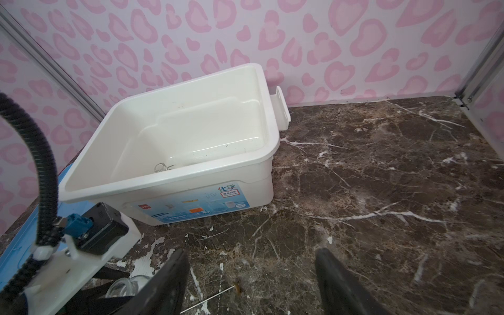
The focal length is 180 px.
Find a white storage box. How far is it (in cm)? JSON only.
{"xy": [205, 125], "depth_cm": 43.3}
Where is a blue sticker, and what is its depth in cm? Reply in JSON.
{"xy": [218, 199], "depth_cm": 30.4}
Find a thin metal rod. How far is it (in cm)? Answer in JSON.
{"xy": [230, 288], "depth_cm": 28.2}
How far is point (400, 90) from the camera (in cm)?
46.7
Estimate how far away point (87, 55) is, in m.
0.557
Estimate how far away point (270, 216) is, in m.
0.339
